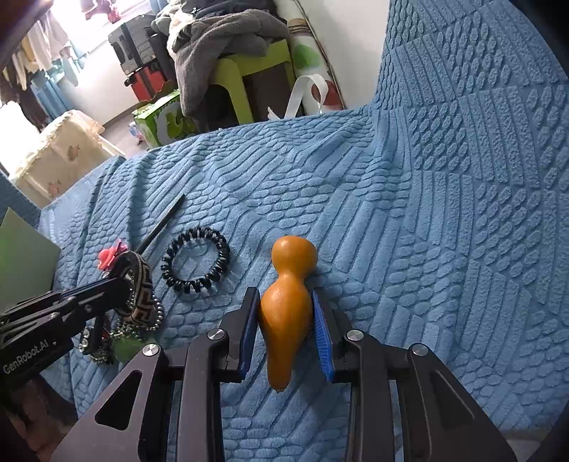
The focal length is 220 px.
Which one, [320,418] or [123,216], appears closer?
[320,418]

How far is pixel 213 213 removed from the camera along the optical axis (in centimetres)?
17.2

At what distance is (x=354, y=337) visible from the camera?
0.243ft

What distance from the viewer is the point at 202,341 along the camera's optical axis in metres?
0.072

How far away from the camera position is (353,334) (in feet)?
0.249

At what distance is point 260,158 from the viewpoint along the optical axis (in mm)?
201

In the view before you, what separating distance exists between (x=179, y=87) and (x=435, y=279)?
2.278 ft

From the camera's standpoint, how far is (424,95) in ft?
0.413

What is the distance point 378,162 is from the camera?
7.06 inches

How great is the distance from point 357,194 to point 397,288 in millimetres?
81

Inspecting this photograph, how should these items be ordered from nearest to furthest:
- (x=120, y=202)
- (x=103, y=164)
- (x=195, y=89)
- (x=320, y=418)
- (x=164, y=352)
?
(x=164, y=352), (x=320, y=418), (x=120, y=202), (x=103, y=164), (x=195, y=89)

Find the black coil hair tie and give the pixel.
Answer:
[196,261]

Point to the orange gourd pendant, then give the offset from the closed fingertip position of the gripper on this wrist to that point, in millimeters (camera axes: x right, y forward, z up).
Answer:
(286, 313), offset (1, -31, 1)

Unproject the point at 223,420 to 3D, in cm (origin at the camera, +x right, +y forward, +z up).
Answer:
(-3.7, 9.6, -11.4)

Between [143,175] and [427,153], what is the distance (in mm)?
293

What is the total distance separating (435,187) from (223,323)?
0.178 metres

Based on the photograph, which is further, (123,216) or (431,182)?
(123,216)

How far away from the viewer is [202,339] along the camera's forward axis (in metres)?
0.072

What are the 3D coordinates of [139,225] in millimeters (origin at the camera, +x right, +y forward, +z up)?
(-136, 177, 11)
